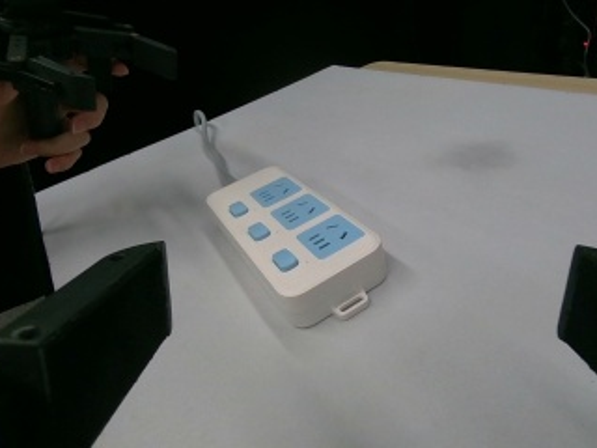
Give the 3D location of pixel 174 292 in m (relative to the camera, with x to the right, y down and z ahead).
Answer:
(-0.090, 0.050, 0.302)

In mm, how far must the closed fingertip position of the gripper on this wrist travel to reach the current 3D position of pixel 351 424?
113

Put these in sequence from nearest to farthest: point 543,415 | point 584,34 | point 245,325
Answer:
point 543,415
point 245,325
point 584,34

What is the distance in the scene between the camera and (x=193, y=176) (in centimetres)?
46.7

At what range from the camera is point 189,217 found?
39.0 centimetres

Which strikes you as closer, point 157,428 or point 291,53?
point 157,428

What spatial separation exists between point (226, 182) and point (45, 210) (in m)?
0.248

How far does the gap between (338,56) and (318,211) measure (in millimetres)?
859

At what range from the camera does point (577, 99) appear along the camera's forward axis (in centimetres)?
36.5

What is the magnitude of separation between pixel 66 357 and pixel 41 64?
274 millimetres

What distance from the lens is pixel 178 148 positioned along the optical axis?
56.0cm

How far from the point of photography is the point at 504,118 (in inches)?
14.81

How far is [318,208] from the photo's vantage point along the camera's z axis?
0.283 m

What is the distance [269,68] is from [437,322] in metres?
0.831

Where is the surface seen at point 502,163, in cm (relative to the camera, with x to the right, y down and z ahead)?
(16.5, -4.9, 31.8)

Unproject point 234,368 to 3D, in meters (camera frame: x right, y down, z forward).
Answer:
(-0.036, 0.081, 0.230)

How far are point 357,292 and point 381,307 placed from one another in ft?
0.054

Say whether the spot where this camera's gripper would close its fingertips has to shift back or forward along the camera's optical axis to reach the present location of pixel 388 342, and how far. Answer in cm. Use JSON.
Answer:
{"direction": "forward", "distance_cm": 10.3}

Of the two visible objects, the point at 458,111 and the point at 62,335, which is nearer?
the point at 62,335

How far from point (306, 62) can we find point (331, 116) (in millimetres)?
543

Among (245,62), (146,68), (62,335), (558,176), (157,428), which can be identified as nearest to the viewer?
(62,335)

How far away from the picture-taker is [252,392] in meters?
0.213

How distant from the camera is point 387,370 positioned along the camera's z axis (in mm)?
201

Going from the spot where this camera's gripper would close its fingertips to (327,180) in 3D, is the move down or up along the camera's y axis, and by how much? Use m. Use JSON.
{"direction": "up", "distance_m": 0.047}

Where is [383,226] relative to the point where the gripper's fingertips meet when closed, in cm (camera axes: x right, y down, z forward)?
(4.7, -0.4, 18.3)

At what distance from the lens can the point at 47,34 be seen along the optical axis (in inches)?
12.12

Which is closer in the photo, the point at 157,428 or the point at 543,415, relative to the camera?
the point at 543,415
